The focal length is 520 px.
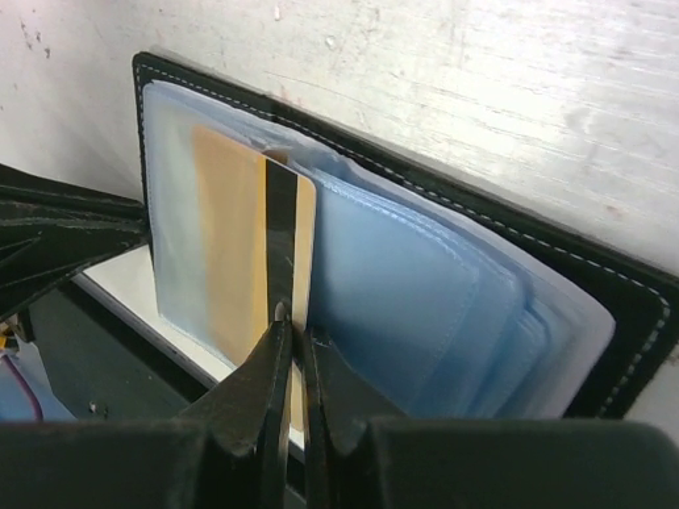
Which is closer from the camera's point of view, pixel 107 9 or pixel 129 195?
pixel 107 9

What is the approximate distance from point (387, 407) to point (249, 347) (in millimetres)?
90

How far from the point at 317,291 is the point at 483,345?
4.6 centimetres

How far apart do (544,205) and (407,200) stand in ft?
0.093

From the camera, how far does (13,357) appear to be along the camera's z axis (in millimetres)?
452

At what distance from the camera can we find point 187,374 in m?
0.256

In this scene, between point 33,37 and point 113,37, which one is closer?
point 113,37

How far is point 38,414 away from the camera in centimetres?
42.5

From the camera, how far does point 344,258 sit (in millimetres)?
128

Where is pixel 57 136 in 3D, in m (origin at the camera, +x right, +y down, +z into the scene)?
(-0.126, -0.053, 0.225)

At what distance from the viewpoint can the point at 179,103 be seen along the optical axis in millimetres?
152

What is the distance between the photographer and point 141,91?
0.545ft

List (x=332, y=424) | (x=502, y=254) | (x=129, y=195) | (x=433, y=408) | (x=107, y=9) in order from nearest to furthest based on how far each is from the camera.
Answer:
1. (x=332, y=424)
2. (x=502, y=254)
3. (x=433, y=408)
4. (x=107, y=9)
5. (x=129, y=195)

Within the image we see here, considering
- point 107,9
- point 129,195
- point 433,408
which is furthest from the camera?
point 129,195

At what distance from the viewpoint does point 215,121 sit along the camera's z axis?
14.5cm

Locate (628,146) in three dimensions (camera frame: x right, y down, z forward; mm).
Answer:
(48, -18, 90)

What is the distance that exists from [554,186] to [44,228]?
0.156 metres

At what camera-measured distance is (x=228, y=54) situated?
14.0 centimetres

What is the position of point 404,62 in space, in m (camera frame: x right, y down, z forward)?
(0.013, -0.040, 0.109)

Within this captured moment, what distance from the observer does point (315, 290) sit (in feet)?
0.453

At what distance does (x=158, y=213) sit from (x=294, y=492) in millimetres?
129

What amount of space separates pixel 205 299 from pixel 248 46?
0.085 m
